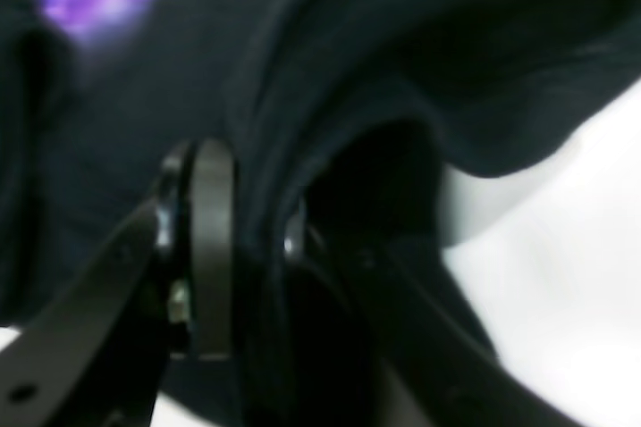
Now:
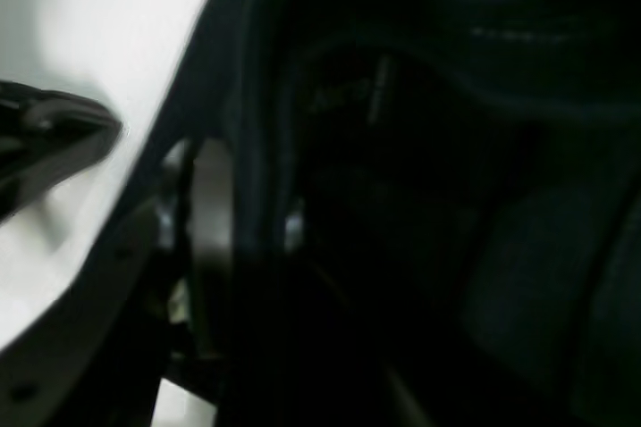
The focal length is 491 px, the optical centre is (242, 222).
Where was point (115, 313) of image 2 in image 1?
on the gripper
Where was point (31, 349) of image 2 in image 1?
on the gripper
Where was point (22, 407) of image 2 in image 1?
on the gripper
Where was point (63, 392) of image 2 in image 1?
on the gripper
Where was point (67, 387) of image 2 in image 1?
on the gripper
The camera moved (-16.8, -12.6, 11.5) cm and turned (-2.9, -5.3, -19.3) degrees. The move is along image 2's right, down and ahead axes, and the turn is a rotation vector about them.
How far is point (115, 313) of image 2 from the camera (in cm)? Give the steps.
In image 1: it moves with the camera, so can't triangulate
Depth ≈ 7.1 cm
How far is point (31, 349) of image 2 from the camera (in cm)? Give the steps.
In image 1: it moves with the camera, so can't triangulate
Depth ≈ 6.4 cm
